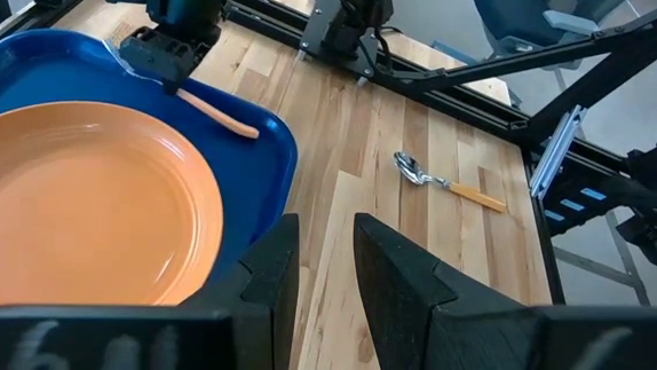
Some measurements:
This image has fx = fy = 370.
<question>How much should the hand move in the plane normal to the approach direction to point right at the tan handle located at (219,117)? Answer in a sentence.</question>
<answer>It's 4.2 in to the left and 1.6 in down.</answer>
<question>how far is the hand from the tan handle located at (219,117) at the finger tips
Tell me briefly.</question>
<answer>14.5 in from the fingertips.</answer>
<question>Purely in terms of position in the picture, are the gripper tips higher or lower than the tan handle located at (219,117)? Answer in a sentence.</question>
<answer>In the picture, the gripper tips appear lower than the tan handle located at (219,117).</answer>
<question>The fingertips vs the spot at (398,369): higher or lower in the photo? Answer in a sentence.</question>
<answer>In the photo, the fingertips appear higher than the spot at (398,369).</answer>
